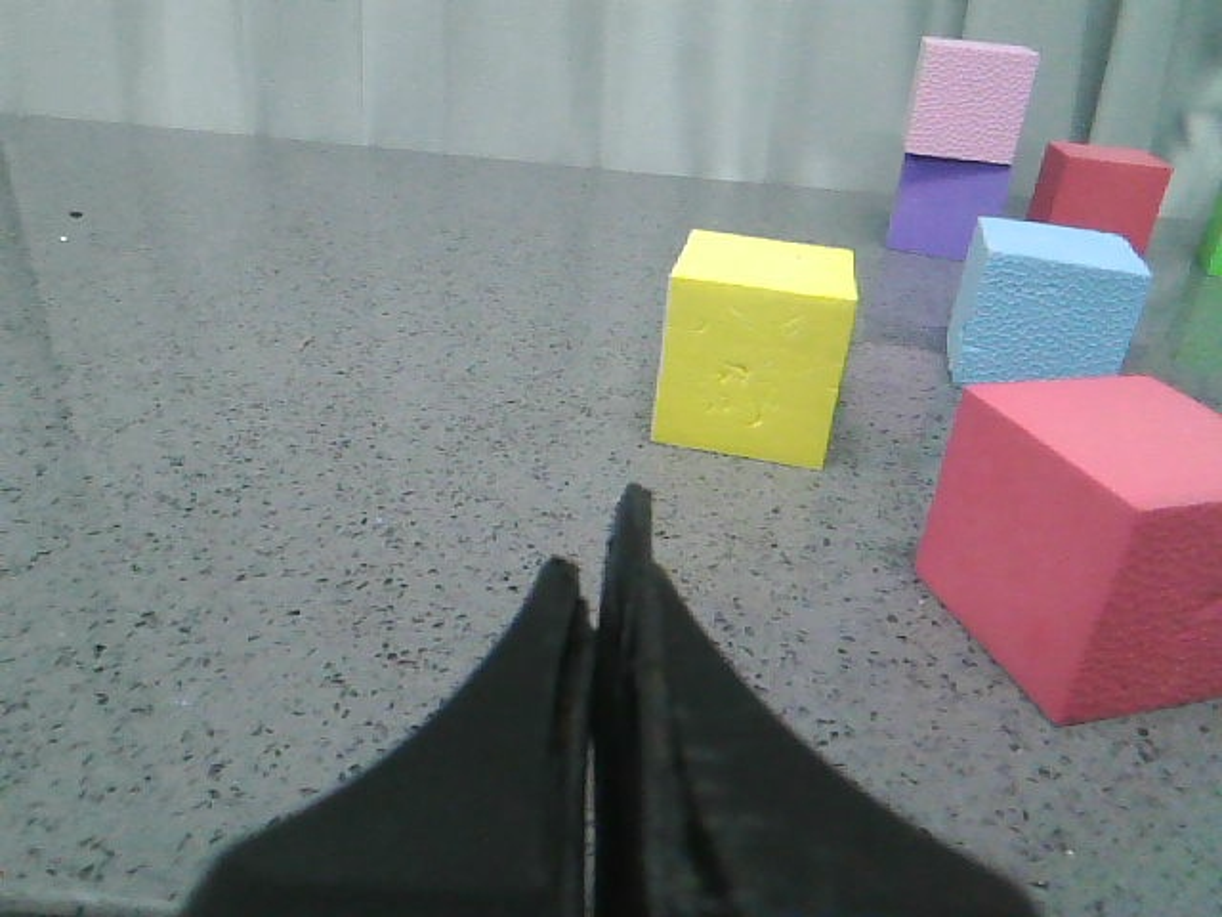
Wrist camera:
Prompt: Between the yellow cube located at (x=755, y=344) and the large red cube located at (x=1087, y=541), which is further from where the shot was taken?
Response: Of the large red cube located at (x=1087, y=541) and the yellow cube located at (x=755, y=344), the more distant from the viewpoint is the yellow cube.

